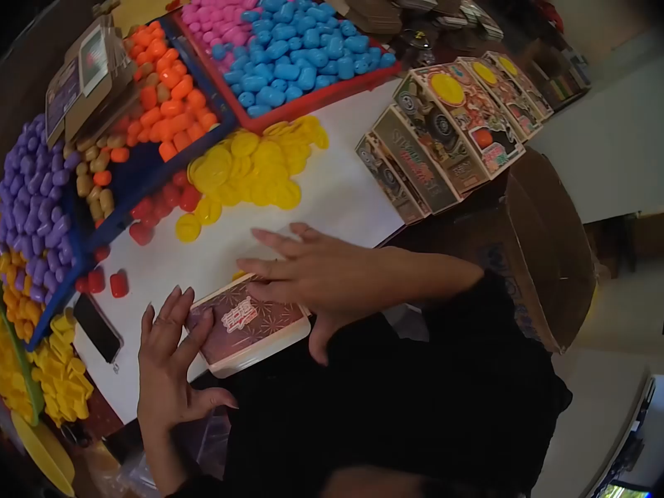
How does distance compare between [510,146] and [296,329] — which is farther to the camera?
[510,146]

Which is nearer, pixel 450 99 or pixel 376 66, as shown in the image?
pixel 450 99

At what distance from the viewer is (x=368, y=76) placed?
1.416 feet

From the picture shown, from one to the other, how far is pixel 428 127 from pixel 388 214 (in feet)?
0.650

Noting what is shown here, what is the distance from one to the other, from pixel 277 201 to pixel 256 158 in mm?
86

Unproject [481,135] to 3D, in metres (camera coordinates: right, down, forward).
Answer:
(0.212, -0.163, 0.292)

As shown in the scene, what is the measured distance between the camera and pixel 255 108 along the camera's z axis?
386 mm

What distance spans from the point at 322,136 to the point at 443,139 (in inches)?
9.49

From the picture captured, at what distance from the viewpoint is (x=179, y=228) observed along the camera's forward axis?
0.399m

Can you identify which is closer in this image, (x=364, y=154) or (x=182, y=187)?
(x=182, y=187)

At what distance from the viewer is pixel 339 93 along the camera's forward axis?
438 mm

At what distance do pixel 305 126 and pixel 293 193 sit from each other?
5.65 inches

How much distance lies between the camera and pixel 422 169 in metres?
0.362

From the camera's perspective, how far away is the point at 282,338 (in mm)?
244

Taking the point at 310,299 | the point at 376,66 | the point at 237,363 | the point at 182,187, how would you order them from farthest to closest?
the point at 376,66 → the point at 182,187 → the point at 237,363 → the point at 310,299

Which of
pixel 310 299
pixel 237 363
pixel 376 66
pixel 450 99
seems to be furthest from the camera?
pixel 376 66

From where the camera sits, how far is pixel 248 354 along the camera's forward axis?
0.774 ft

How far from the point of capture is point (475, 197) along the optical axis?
0.607m

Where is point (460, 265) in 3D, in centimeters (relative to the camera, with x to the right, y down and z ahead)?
(14.3, 1.9, 26.0)

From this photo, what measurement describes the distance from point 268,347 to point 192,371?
268 mm

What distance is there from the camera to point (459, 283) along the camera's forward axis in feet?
0.838

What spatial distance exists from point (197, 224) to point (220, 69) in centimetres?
35.1

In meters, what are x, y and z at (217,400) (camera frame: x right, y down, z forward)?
(-0.108, 0.139, 0.189)
